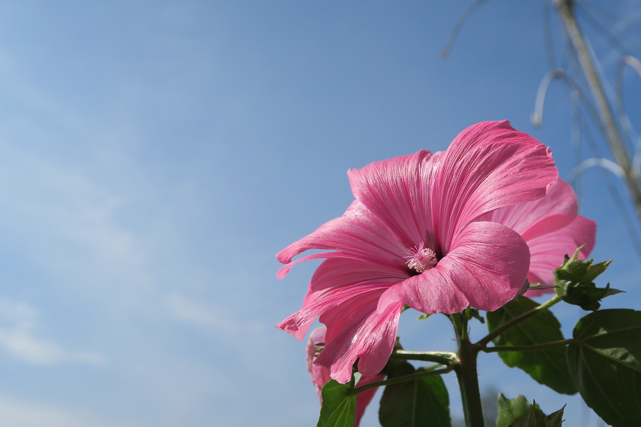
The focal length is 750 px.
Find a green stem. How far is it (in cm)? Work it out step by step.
Position in the image: (402, 379)
Edge pixels: (352, 392), (452, 367)
Apparent size = √((452 - 352)² + (392 - 367)²) = 103 px
Real size ≈ 3.0 cm
Depth = focal length · real size / apparent size = 750 · 3.0 / 103 = 21.8 cm
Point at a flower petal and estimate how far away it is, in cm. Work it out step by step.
Position in the image: (468, 273)
Edge pixels: (379, 309), (526, 248)
Apparent size = √((526 - 379)² + (309 - 248)²) = 159 px
Real size ≈ 3.9 cm
Depth = focal length · real size / apparent size = 750 · 3.9 / 159 = 18.4 cm
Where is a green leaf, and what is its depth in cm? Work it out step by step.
Position in the image: (531, 336)
Edge pixels: (504, 306), (572, 394)
Apparent size = √((572 - 504)² + (394 - 306)²) = 111 px
Real size ≈ 3.8 cm
Depth = focal length · real size / apparent size = 750 · 3.8 / 111 = 25.7 cm
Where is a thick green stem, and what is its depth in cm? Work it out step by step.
Position in the image: (425, 356)
Edge pixels: (391, 354), (455, 358)
Apparent size = √((455 - 391)² + (358 - 354)²) = 64 px
Real size ≈ 1.9 cm
Depth = focal length · real size / apparent size = 750 · 1.9 / 64 = 22.3 cm
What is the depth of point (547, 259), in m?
0.251
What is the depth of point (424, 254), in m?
0.219
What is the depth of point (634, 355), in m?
0.210
